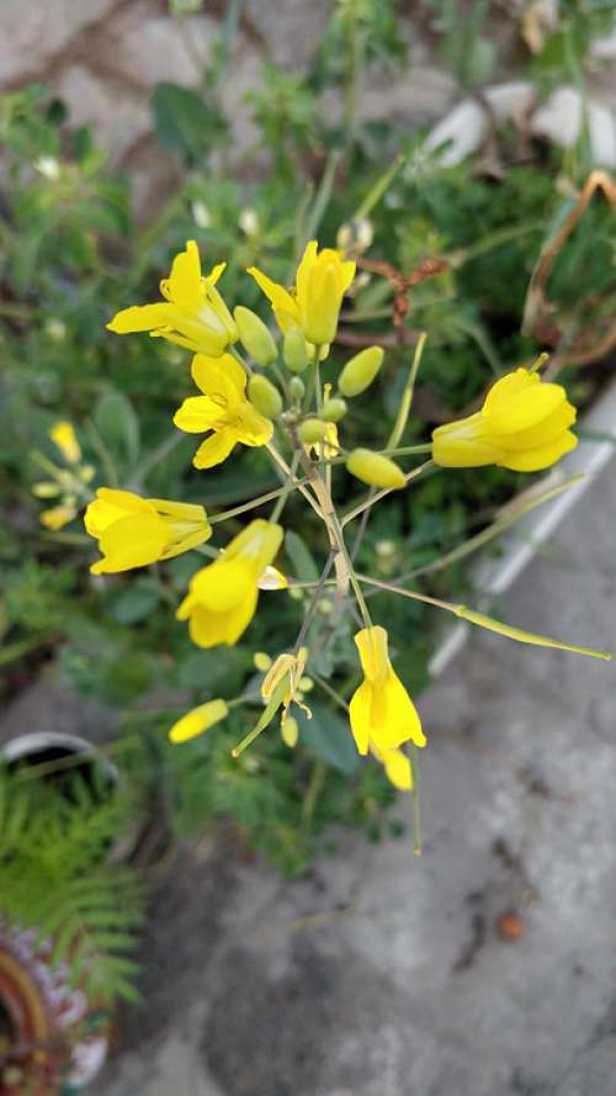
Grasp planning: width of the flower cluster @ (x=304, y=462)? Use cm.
My estimate is 5.9 centimetres.

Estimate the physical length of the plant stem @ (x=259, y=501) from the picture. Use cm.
It comes to about 1.2 centimetres.

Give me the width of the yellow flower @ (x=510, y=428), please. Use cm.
I'd estimate 1.0 centimetres.

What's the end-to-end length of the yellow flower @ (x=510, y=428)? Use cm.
I make the yellow flower @ (x=510, y=428) about 1.6 centimetres.

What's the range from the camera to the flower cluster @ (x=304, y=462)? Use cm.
The depth is 16.4 centimetres.

